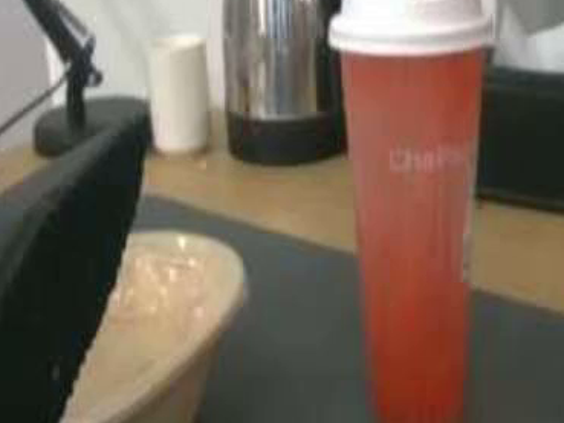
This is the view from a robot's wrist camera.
Query: Tell me if the cup near (173, 58) would slide into a 3.2 inches opening without touching the sides. Reply YES or NO.
Result: YES
Query: closer one? the beige bowl / the cup near (173, 58)
Result: the beige bowl
Query: distance from the beige bowl near (127, 420) to the cup near (173, 58), in inches?
Result: 21 inches
